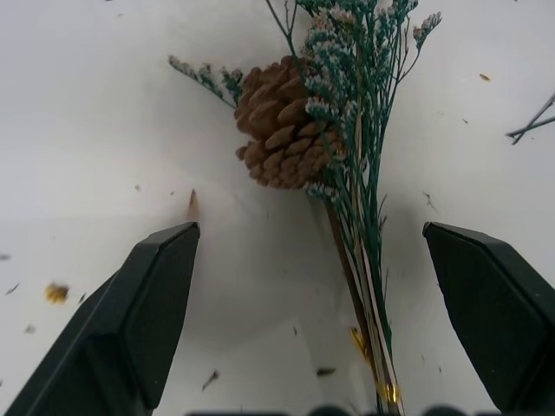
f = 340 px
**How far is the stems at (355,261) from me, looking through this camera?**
4.2 in

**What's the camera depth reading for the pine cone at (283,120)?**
3.8 in

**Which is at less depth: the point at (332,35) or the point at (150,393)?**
the point at (150,393)

